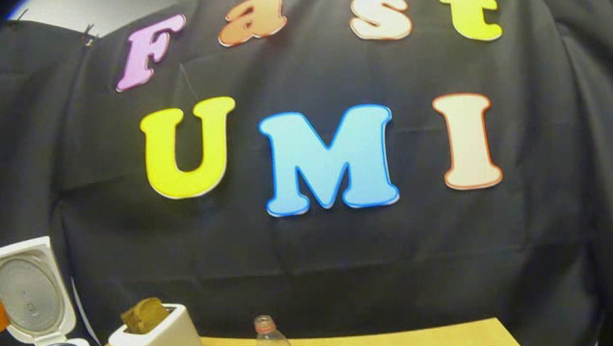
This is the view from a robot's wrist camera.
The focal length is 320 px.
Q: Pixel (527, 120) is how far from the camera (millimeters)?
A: The depth is 723 millimeters.
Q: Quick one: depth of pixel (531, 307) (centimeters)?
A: Its depth is about 62.4 centimeters.
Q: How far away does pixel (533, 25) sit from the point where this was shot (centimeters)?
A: It's roughly 75.8 centimeters from the lens.
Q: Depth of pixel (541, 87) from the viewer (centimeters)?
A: About 72.3 centimeters from the camera.
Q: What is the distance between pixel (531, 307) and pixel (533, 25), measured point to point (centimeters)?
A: Roughly 108.4 centimeters.
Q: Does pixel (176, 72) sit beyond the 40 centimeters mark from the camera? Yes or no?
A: Yes
